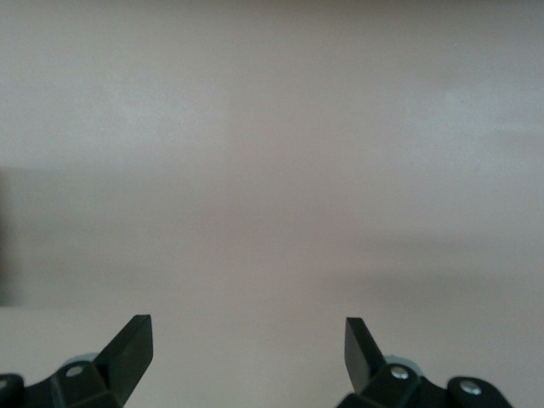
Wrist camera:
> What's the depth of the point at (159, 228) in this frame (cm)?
57.0 centimeters
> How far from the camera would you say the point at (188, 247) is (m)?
0.573 meters
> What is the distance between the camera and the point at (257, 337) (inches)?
23.2 inches
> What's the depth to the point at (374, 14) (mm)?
524 millimeters
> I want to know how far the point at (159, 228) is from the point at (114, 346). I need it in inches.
18.5 inches
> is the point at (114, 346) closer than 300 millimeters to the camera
Yes
